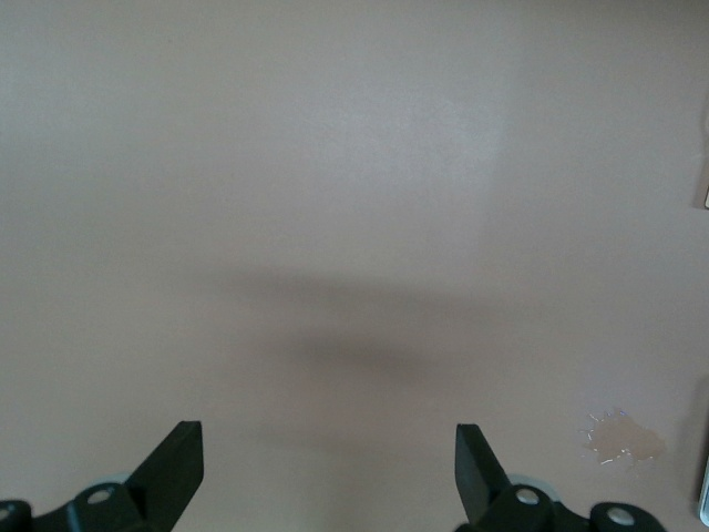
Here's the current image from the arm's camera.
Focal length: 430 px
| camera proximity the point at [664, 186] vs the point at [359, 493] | The point at [664, 186]. |
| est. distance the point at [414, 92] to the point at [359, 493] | 0.53 m. |
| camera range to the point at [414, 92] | 0.50 m. |
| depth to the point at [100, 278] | 0.55 m. |
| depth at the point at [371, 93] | 0.50 m. |
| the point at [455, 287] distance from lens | 0.53 m. |
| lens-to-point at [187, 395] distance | 0.58 m. |
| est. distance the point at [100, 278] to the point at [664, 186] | 0.71 m. |
